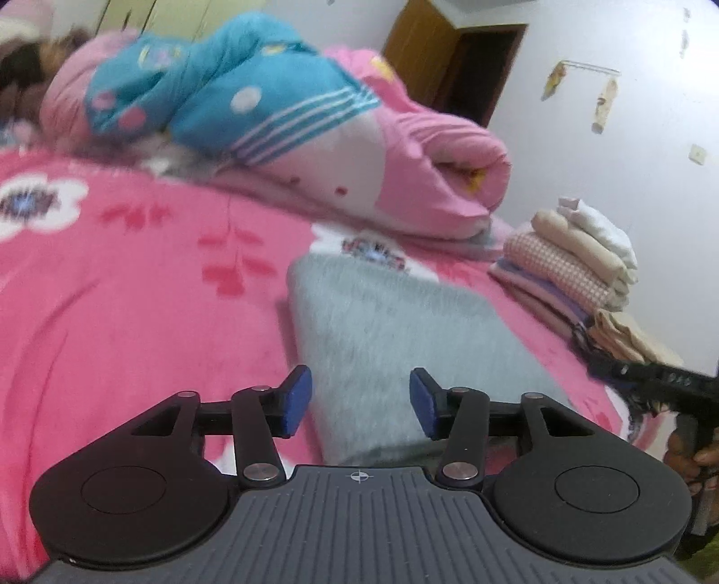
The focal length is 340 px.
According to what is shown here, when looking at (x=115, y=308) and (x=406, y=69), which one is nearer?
(x=115, y=308)

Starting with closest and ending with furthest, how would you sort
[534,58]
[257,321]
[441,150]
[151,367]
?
1. [151,367]
2. [257,321]
3. [441,150]
4. [534,58]

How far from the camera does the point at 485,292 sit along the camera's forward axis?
0.674m

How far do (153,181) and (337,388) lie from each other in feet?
1.929

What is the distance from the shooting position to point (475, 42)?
2273 millimetres

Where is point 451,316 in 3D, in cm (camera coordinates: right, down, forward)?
(9.2, 2.2, 33.0)

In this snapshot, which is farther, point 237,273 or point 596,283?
point 596,283

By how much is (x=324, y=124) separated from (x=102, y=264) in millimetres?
432

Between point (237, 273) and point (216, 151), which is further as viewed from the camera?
point (216, 151)

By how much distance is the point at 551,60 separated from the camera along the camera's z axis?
1.584 metres

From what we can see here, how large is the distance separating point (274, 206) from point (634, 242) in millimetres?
1606

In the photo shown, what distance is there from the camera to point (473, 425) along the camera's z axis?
7.7 centimetres

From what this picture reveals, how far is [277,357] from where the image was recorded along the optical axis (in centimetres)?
27.8

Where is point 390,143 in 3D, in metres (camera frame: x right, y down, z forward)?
(0.054, -0.269, 0.556)

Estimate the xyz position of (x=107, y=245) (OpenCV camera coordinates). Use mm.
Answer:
(-301, -58, 315)

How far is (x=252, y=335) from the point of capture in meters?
0.291

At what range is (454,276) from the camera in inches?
27.07

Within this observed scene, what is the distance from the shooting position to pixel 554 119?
1621 millimetres

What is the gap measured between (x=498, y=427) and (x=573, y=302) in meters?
0.641

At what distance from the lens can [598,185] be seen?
1389 mm

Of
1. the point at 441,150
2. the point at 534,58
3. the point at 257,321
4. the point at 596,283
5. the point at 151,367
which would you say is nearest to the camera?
the point at 151,367

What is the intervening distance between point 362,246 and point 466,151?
0.355m

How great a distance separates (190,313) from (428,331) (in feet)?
0.708
